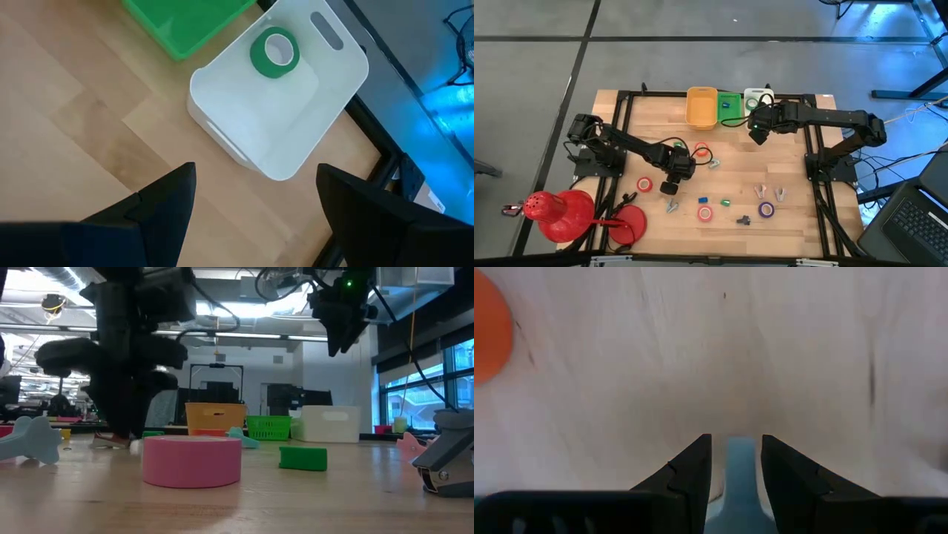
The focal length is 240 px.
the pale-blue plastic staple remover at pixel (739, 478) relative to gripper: right 0.3 cm, then down 2.4 cm, then forward 0.6 cm
